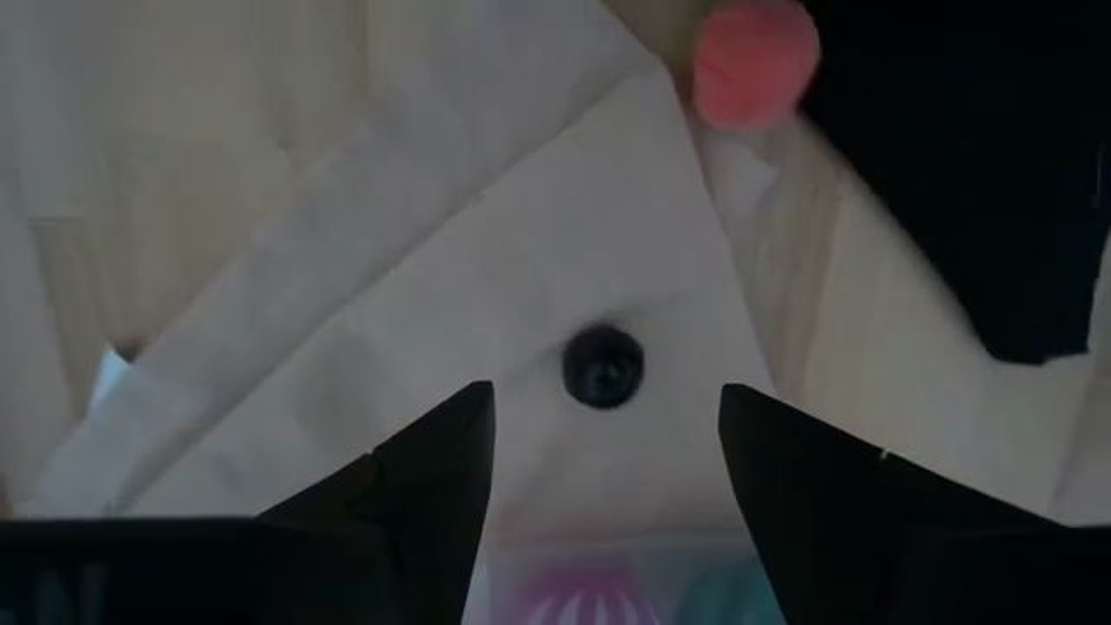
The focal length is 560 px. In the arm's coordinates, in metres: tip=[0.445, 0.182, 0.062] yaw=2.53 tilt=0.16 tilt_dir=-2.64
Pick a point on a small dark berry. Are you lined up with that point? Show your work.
Small dark berry: pixel (604, 367)
Spot straight below the gripper: (582, 346)
Offset right in the image ≈ 0.006 m
Offset up in the image ≈ -0.005 m
Image right, in the arm's axes = (cos(yaw), sin(yaw)) = (cos(2.53), sin(2.53)) = (-0.819, 0.574)
Image up, in the arm's axes = (-sin(yaw), cos(yaw)) = (-0.574, -0.819)
Move = offset right × image right + offset up × image up = 0.006 × (-0.819, 0.574) + (-0.005) × (-0.574, -0.819) = (-0.002, 0.008) m
Target = tip + move = (0.445, 0.182) + (-0.002, 0.008) = (0.443, 0.190) m
Length of the move = √((-0.002)² + 0.008²) = 0.008 m
Lined up (within 0.02 m)? 0.008 < 0.02, so yes
